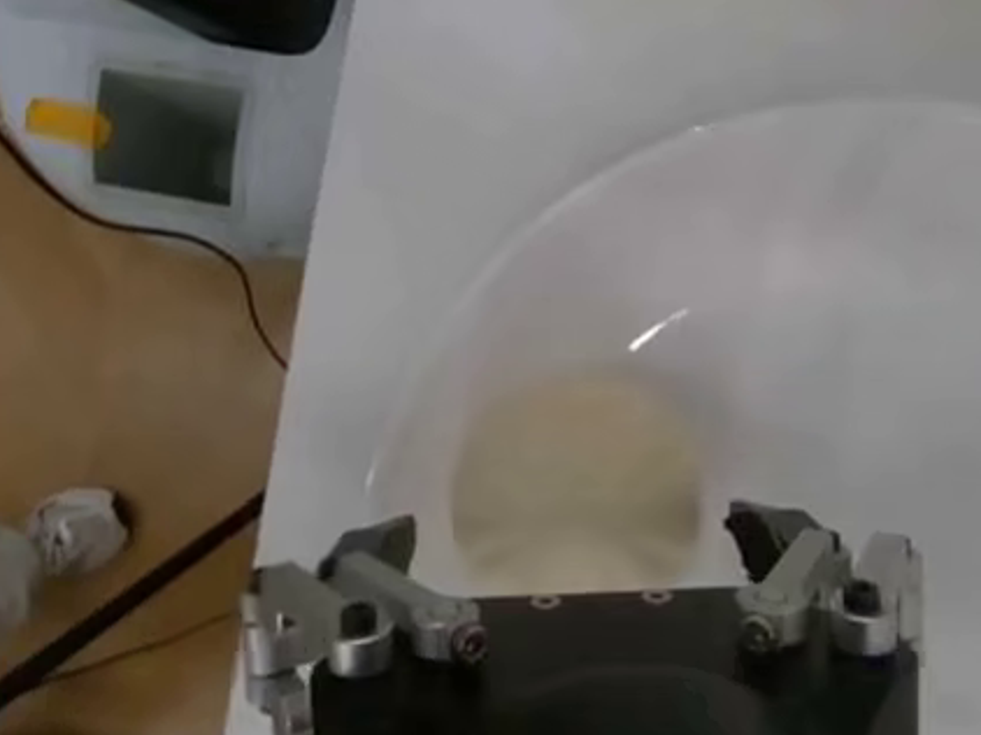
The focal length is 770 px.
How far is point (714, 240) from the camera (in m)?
0.25
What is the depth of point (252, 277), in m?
1.06
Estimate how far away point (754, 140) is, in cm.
24.4
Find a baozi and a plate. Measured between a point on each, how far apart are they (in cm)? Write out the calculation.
Baozi: at (570, 473), depth ~ 25.1 cm
Plate: at (947, 257), depth ~ 24.4 cm
Difference across the image ~ 13.9 cm
Depth difference = 25.1 - 24.4 = 0.7 cm
Distance = sqrt(difference across the image**2 + depth difference**2) = sqrt(13.9**2 + 0.7**2) = 13.9 cm
